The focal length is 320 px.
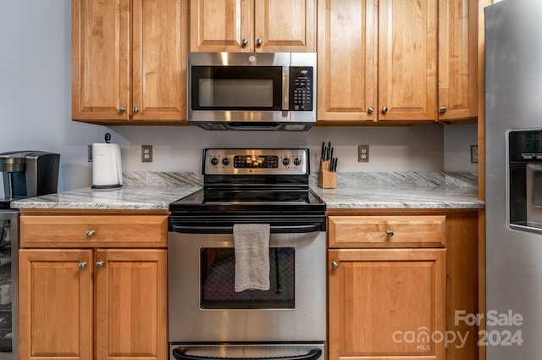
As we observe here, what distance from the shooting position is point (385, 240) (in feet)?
4.84

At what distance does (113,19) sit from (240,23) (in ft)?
2.29

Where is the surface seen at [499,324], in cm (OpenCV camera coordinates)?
(97, 62, 138)

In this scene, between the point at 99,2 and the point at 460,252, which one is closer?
the point at 460,252

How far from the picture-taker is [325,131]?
2.16 m

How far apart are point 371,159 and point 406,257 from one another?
0.86m

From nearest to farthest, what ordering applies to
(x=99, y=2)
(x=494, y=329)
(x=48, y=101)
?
(x=494, y=329) < (x=99, y=2) < (x=48, y=101)

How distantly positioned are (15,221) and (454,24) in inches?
92.8

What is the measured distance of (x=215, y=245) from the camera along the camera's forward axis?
1444mm

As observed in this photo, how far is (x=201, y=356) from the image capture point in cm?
145

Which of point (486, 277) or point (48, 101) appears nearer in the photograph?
point (486, 277)

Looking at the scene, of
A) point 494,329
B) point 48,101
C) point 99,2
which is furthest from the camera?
point 48,101

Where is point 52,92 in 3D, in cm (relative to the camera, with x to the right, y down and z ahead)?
(-144, -57, 212)

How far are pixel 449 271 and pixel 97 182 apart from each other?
77.9 inches

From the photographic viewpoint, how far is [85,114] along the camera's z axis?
1.81m

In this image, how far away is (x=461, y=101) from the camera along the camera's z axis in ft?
5.44

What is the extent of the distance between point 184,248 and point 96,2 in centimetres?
144

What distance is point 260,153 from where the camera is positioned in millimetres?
2039

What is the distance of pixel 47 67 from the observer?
2.12m

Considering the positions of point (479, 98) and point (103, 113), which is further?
point (103, 113)

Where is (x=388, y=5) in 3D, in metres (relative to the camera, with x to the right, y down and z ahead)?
(0.65, -0.96, 1.78)

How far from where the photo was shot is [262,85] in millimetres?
1738

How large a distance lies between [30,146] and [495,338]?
9.23ft
